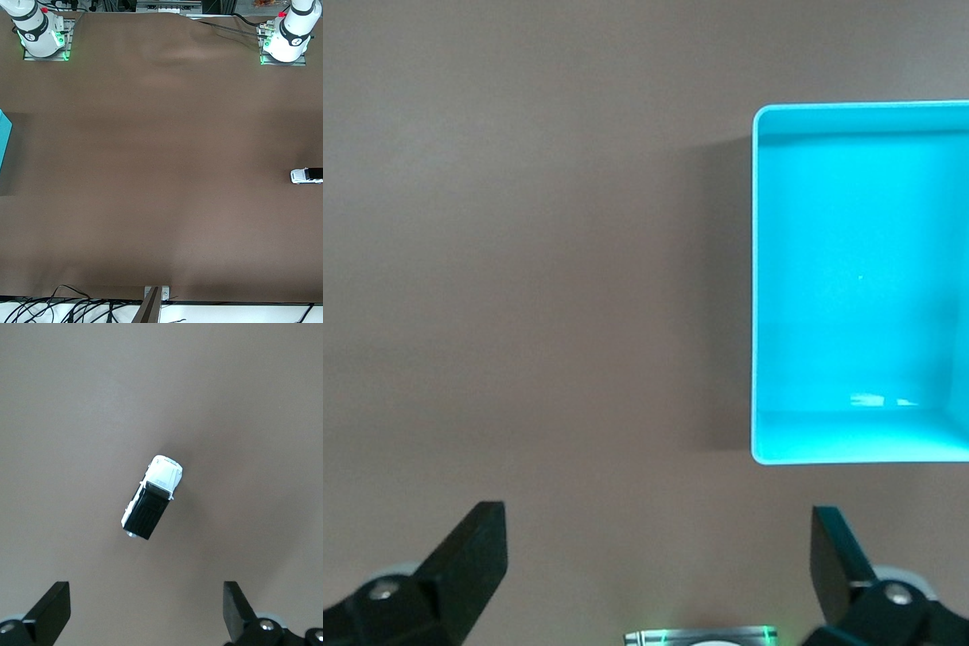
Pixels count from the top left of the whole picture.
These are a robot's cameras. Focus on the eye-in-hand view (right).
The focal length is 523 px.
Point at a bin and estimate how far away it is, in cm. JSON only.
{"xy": [863, 269], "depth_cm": 55.2}
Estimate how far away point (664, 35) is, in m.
0.503
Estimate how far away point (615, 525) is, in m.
0.635
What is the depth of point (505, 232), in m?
0.551
